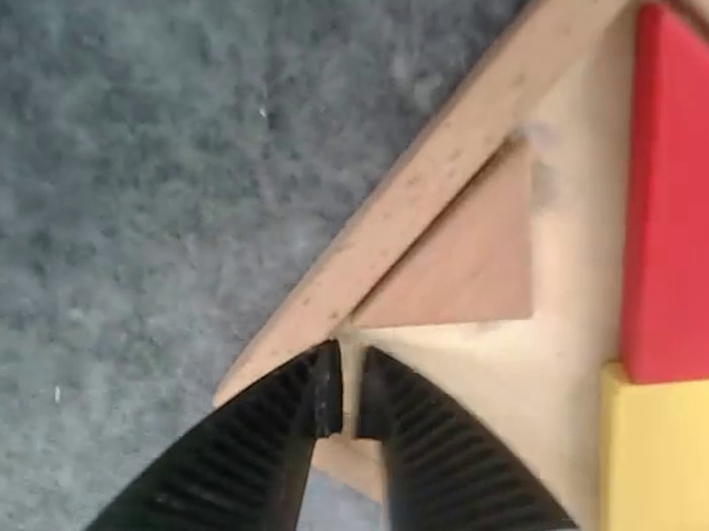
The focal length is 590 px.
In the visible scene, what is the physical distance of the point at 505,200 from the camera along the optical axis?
0.102 meters

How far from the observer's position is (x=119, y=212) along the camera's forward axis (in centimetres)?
11.8

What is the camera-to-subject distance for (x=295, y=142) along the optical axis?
10.8 centimetres

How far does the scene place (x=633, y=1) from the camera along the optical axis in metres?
0.089

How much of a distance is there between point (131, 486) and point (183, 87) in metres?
0.065

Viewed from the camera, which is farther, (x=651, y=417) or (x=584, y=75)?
(x=651, y=417)

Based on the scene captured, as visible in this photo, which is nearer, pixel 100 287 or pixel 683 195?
pixel 683 195

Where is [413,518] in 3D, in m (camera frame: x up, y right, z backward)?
(-0.035, 0.008, -0.083)

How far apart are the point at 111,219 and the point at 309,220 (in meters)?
0.039

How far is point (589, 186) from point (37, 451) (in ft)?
0.474

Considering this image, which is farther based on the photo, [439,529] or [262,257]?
[262,257]

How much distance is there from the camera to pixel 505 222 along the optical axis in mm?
104

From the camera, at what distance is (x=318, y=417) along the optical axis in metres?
0.114

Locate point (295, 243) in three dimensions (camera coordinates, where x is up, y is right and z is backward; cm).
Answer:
(0.4, -1.2, -11.8)

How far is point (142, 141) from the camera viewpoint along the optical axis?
0.364 ft

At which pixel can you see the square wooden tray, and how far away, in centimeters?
(451, 149), 9.8 centimeters

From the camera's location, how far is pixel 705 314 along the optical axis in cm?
10.6

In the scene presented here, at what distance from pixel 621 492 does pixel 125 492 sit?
104 millimetres
